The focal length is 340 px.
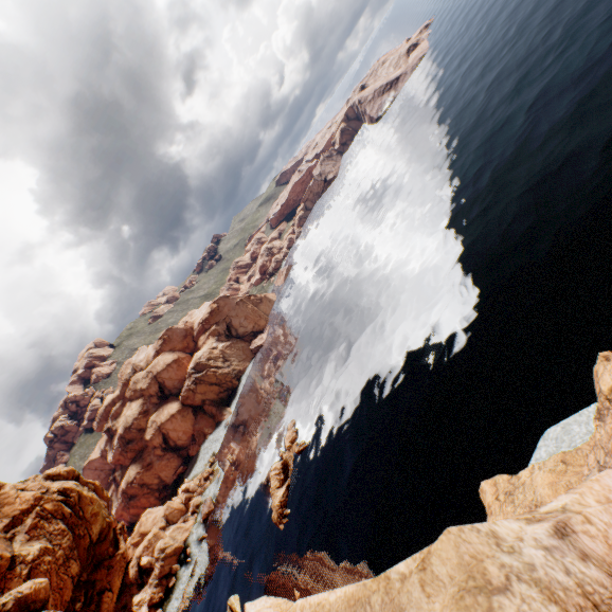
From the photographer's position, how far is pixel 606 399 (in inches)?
626

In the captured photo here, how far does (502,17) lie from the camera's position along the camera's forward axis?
256 ft

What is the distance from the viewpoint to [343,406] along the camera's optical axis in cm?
5200

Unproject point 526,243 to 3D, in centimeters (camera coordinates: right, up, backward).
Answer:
(2445, 698, -3763)

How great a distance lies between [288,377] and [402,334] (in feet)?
116

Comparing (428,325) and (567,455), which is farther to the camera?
(428,325)

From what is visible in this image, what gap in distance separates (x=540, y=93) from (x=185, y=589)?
105 metres

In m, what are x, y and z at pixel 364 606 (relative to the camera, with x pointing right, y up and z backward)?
(0.81, -4.12, -4.72)

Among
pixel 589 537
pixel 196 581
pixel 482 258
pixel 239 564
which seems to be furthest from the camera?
pixel 196 581

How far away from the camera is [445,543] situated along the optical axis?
4387 millimetres

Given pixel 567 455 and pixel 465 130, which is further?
pixel 465 130

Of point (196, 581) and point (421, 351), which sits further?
point (196, 581)

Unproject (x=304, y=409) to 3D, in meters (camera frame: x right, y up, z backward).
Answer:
(-0.26, -18.89, -62.28)

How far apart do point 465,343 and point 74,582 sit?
5078 cm

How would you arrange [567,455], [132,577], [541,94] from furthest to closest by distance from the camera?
[132,577]
[541,94]
[567,455]

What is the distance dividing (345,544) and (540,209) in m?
43.4

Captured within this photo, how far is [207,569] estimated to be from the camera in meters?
62.7

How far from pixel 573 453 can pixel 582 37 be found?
58.2 metres

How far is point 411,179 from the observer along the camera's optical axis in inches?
2945

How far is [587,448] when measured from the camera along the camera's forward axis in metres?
22.7

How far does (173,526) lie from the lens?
75.6m

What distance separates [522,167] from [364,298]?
31.2 meters

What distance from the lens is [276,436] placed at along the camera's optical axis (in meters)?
66.2
